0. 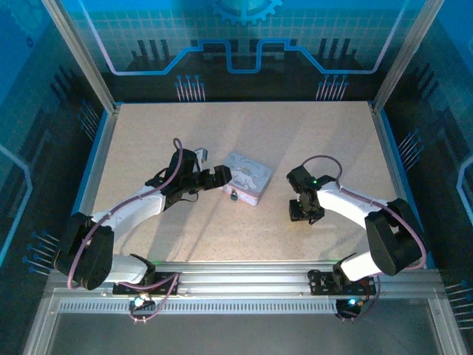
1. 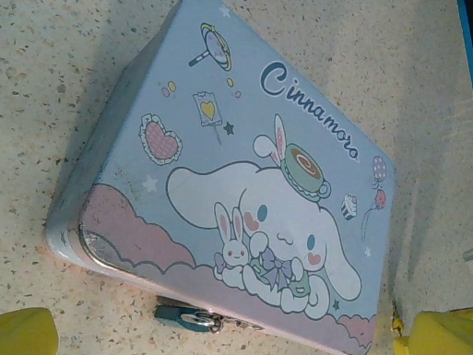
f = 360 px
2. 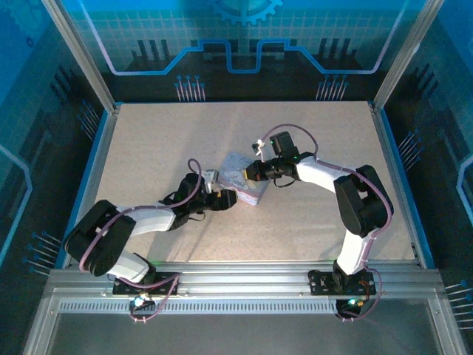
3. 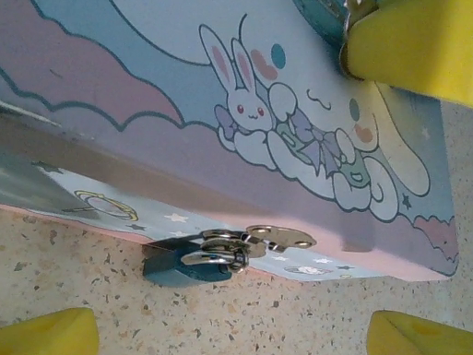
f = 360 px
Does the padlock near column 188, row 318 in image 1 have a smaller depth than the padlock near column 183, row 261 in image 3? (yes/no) No
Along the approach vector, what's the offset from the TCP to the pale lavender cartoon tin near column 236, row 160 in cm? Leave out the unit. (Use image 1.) 8.0
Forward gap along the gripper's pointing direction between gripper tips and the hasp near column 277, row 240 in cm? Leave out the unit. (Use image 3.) 1.6
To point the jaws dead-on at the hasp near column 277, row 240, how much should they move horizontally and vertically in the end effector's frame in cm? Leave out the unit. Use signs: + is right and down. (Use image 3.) (1.2, -1.7)
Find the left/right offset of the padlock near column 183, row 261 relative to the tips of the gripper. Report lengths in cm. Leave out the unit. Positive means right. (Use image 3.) -1.6
